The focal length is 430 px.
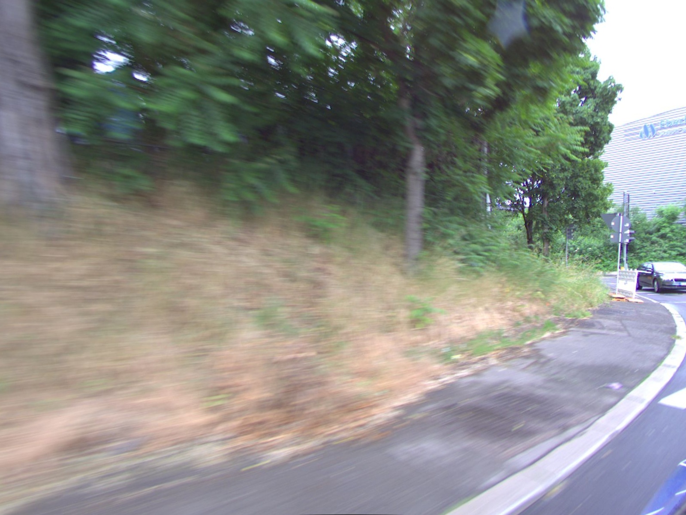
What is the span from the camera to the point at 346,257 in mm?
6718

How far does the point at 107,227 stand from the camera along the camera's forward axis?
4989mm

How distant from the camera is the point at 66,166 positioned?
4.97 metres

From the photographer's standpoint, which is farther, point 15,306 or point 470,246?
point 470,246

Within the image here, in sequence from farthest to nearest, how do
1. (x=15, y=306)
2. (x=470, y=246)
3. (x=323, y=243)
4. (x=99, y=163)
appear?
(x=470, y=246), (x=323, y=243), (x=99, y=163), (x=15, y=306)

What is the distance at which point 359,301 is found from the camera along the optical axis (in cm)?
564

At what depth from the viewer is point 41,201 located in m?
4.73

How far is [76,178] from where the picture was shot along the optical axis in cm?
510

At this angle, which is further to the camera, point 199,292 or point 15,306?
point 199,292

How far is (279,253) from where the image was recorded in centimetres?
598

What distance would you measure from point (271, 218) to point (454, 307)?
10.7 ft

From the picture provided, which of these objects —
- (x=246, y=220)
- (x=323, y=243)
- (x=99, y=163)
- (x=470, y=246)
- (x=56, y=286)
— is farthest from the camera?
(x=470, y=246)

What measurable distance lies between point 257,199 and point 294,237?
0.80 m

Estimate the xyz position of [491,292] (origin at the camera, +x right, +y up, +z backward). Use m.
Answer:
(2.79, -0.63, -7.95)

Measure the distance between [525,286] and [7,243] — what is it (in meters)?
8.94

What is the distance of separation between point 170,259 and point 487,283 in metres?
5.38

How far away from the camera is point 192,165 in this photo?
6.68 metres

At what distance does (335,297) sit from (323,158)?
3634 mm

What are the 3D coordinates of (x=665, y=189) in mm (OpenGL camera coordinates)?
(38235, 7707, -49613)

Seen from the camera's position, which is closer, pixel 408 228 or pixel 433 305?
pixel 433 305

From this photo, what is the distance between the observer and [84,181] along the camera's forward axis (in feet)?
17.3

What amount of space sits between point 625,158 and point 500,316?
188ft

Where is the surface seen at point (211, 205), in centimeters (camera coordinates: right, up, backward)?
(-188, 72, -614)
